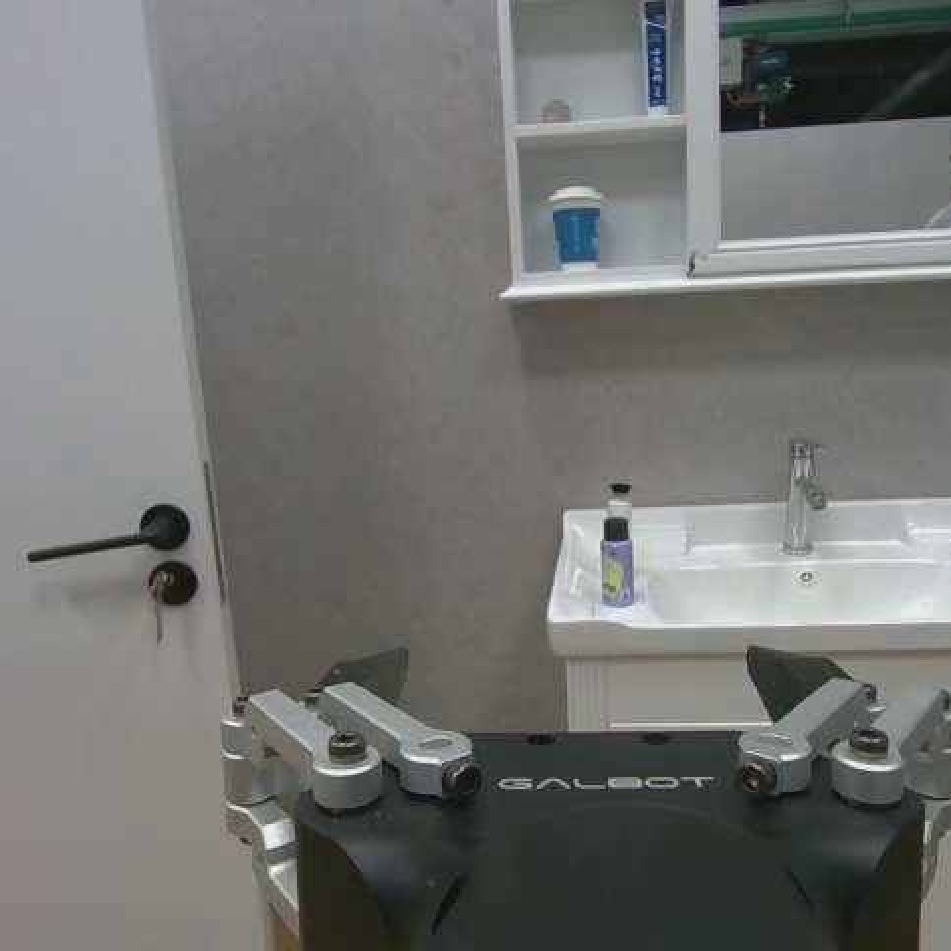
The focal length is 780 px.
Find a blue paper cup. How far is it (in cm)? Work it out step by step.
Pixel: (573, 207)
Endpoints: (576, 187), (576, 270)
Size in pixels = 270 - 187 = 83 px
Physical size ≈ 12.6 cm
Distance from the camera = focal length * physical size / size in pixels = 780 * 12.6 / 83 = 118.4 cm
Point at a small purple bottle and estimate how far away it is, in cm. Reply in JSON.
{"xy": [619, 549], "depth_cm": 107.0}
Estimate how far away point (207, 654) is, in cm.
89.5
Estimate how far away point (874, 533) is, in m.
1.342
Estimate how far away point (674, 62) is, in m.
1.202
